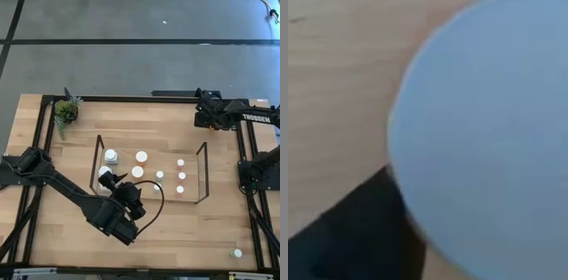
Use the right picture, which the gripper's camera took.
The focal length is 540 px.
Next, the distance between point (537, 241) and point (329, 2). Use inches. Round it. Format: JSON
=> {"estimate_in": 4}
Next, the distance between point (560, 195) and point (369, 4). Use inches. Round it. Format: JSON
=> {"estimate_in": 3}
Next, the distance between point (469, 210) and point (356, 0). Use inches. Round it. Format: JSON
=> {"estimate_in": 3}
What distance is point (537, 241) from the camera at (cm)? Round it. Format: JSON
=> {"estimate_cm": 8}
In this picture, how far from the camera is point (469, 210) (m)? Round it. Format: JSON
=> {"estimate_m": 0.08}
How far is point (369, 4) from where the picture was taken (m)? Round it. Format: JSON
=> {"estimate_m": 0.14}
